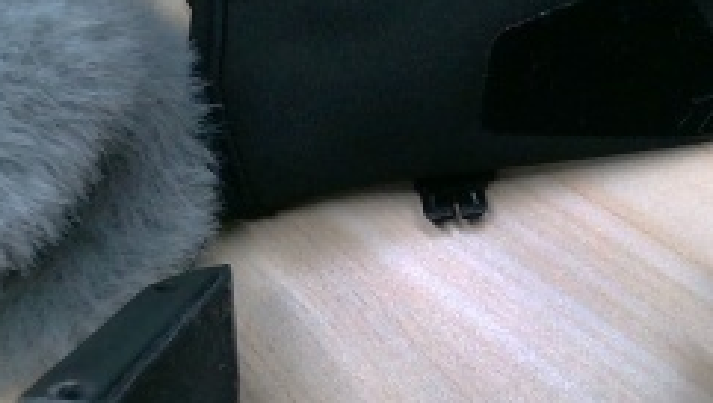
| the spot at column 622, row 282 camera range | 10.9 cm |
| the spot at column 528, row 66 distance from viewpoint | 11.4 cm |
| range to the spot at column 445, row 220 | 11.9 cm |
| the spot at column 528, row 66 to the spot at column 75, row 143 dist | 7.4 cm |
| the spot at column 75, row 143 depth (from camera) | 9.8 cm |
| the spot at column 181, row 48 range from camera | 10.6 cm |
| depth to the spot at column 288, row 259 | 11.8 cm |
| depth to the spot at column 297, row 398 | 10.4 cm |
